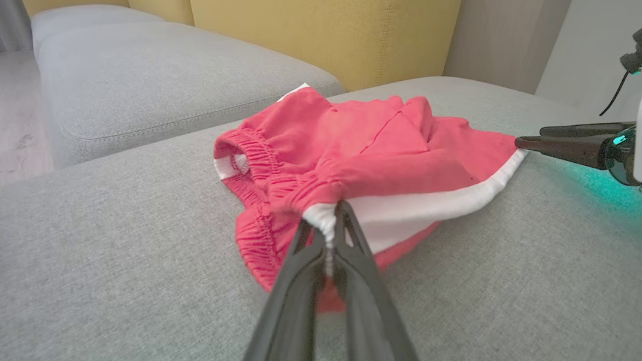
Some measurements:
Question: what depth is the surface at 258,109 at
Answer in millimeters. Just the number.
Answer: 551

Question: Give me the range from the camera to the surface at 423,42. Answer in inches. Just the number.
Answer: 27.7

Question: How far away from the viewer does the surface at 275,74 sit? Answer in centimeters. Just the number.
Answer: 61.5

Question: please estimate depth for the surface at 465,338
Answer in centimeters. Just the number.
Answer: 14.0

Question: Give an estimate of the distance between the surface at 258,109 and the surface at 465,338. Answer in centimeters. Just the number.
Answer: 49.9

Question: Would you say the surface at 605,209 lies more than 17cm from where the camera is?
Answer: yes

